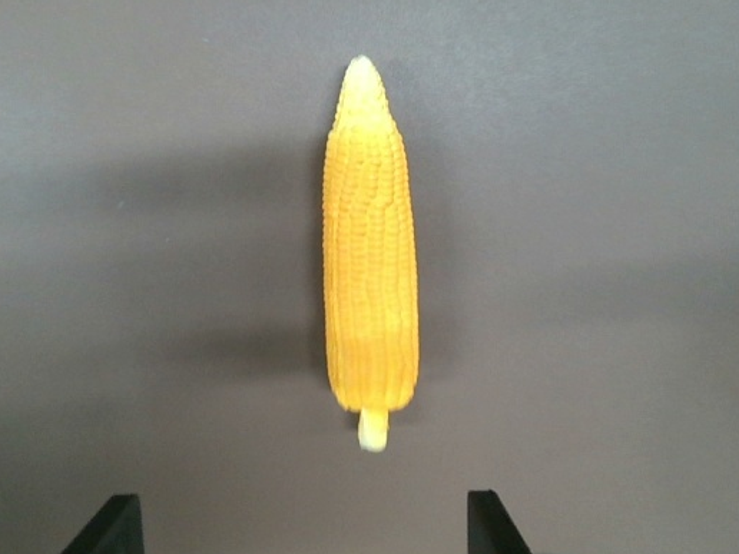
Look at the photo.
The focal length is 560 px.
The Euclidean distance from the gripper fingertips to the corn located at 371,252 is 135 millimeters.
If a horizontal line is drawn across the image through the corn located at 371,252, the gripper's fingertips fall below it.
